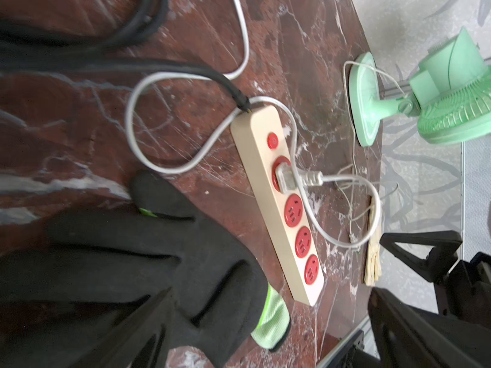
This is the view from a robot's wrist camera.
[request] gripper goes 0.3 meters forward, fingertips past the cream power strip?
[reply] Yes
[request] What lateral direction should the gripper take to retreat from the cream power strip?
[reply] right
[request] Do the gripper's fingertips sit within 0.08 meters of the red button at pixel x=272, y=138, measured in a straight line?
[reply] No
